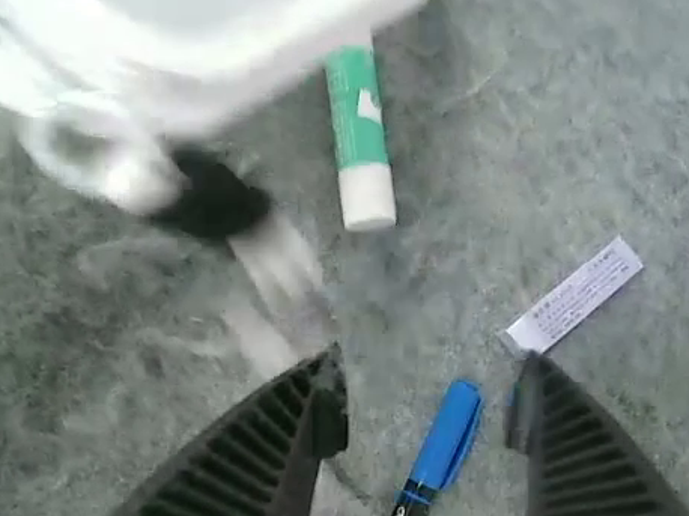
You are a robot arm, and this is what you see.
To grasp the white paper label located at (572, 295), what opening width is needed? roughly 1.6 cm
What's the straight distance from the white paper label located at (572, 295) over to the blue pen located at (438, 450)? roughly 8.0 cm
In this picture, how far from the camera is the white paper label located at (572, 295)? roughly 26.6 cm
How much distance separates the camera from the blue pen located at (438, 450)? roughly 24.2 cm
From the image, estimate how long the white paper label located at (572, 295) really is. roughly 6.5 cm
